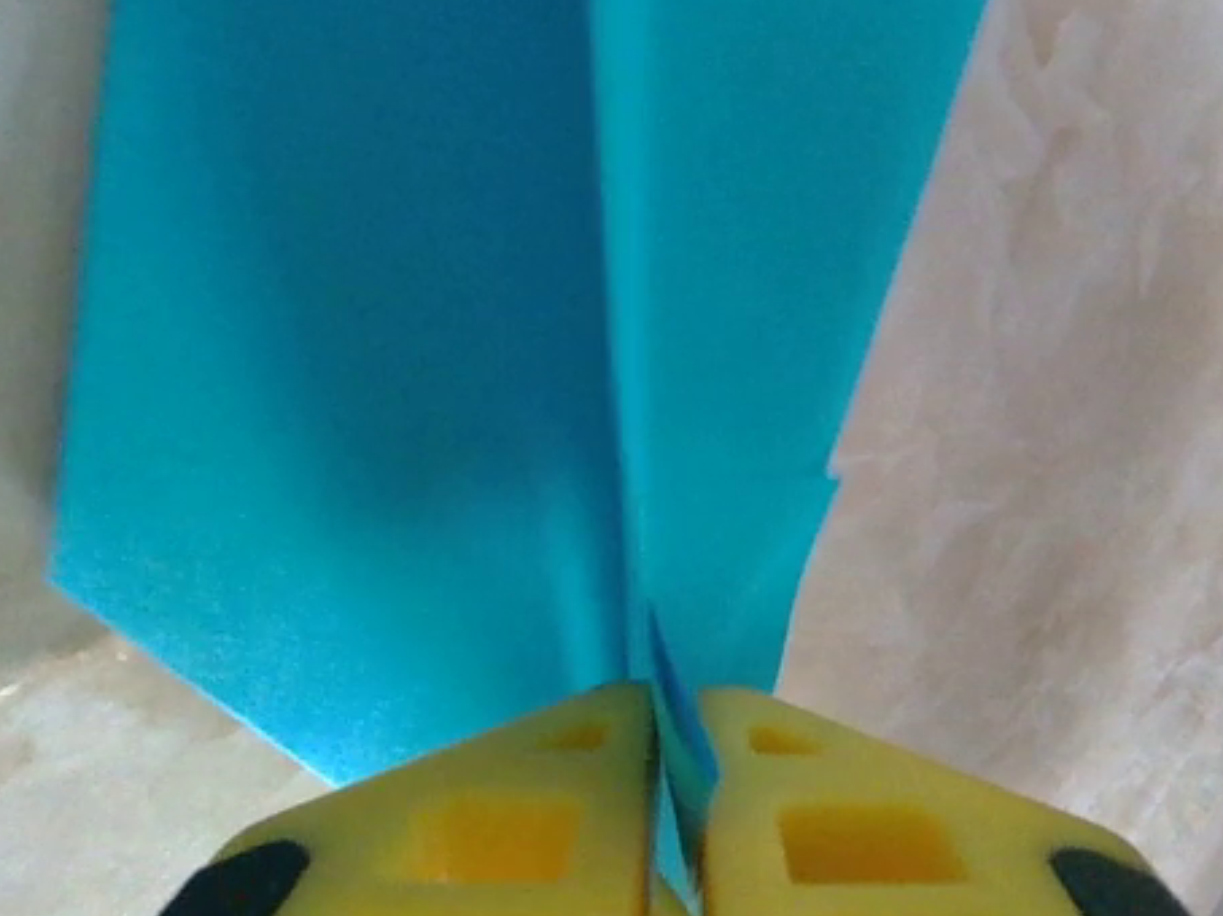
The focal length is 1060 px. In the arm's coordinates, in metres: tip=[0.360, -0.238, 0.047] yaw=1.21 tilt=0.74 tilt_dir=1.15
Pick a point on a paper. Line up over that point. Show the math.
Paper: at (365, 233)
Where the gripper would land: (516, 594)
Gap right in the image ≈ -0.010 m
Gap up in the image ≈ 0.042 m
Image right, in the arm's axes = (cos(yaw), sin(yaw)) = (cos(1.21), sin(1.21)) = (0.353, 0.936)
Image up, in the arm's axes = (-sin(yaw), cos(yaw)) = (-0.936, 0.353)
Move = gap right × image right + gap up × image up = -0.010 × (0.353, 0.936) + 0.042 × (-0.936, 0.353) = (-0.043, 0.005) m
New position = tip + move = (0.360, -0.238) + (-0.043, 0.005) = (0.317, -0.233) m
Length of the move = √((-0.043)² + 0.005²) = 0.043 m
Lined up before moving (within 0.02 m)? 0.043 ≥ 0.02, so no
